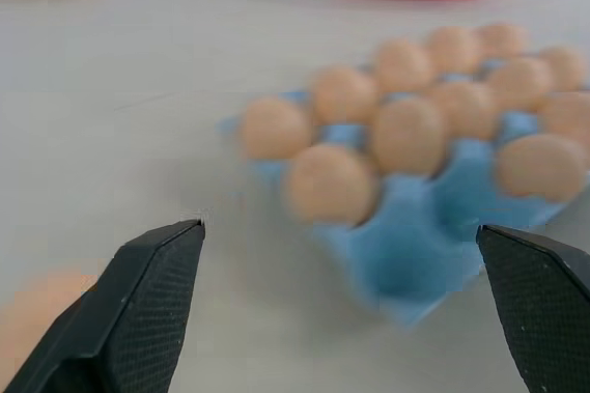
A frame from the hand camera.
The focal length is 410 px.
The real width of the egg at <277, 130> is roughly 3.8 cm.
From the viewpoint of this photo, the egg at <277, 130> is 20.0 cm away.
